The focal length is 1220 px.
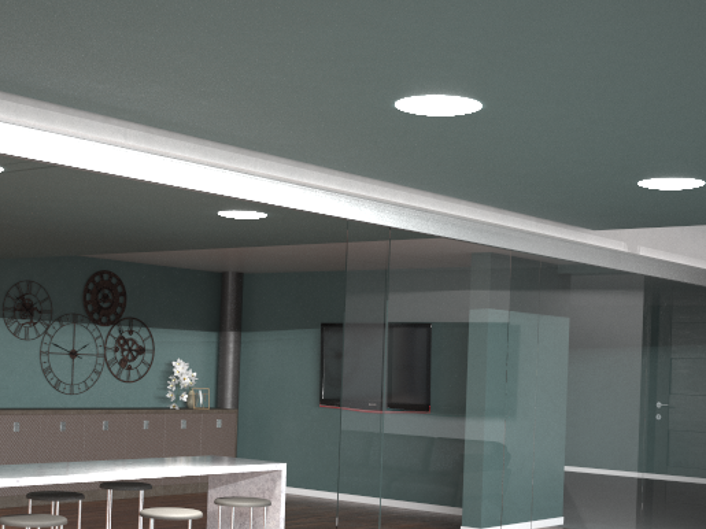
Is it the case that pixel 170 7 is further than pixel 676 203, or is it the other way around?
pixel 676 203

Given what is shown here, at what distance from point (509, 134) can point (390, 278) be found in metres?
1.38

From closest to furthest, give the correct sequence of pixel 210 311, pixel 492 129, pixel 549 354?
1. pixel 492 129
2. pixel 549 354
3. pixel 210 311

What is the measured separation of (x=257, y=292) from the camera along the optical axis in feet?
41.1

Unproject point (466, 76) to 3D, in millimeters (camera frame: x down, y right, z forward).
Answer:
(-478, 289, 3158)

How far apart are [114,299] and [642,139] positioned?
8.26 meters

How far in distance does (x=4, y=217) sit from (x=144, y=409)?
499cm

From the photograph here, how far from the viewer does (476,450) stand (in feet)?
18.6

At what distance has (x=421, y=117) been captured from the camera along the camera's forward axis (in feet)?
12.1

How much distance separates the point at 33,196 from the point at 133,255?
5.26m

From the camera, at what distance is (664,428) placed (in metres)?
7.29

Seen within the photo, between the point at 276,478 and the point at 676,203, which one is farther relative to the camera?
the point at 276,478

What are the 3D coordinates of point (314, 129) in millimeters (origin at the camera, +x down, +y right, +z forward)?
(-428, -124, 3916)

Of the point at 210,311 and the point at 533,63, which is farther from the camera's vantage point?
the point at 210,311

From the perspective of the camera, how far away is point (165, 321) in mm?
12023

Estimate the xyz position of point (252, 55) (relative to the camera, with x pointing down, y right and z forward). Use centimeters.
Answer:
(-51, -25, 302)

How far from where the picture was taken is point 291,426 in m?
12.1

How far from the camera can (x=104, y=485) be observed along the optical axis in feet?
23.9

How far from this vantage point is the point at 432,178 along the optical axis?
4.83 m

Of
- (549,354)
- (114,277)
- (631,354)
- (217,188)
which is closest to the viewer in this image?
(217,188)

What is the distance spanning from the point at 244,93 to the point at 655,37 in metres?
1.19

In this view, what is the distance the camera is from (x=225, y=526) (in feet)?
24.1

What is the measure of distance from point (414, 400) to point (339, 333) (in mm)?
6420
